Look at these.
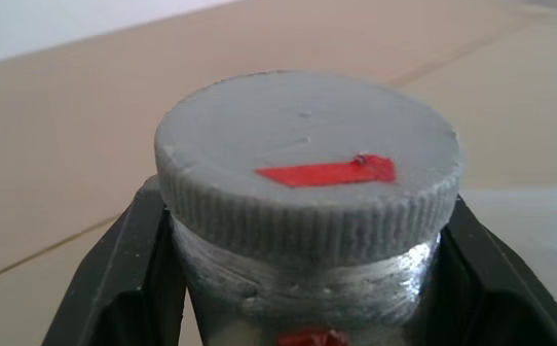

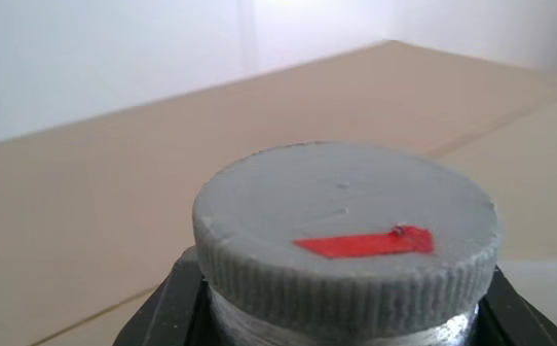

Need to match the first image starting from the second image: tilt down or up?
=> Down.
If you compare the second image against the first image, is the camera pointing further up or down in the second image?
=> Up.
